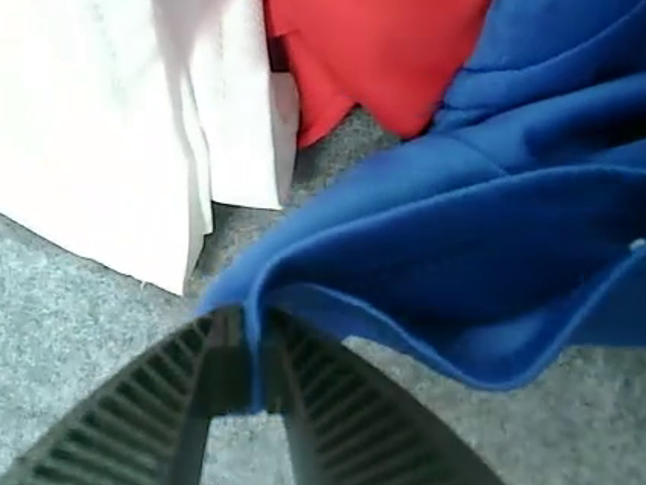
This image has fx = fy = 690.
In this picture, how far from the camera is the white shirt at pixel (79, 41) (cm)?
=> 13.8
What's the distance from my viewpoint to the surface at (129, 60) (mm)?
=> 139
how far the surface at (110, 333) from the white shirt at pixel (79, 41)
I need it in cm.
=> 8.6
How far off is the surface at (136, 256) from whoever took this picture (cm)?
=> 17.5
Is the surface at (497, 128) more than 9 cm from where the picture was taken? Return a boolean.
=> True
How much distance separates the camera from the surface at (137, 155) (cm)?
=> 15.6
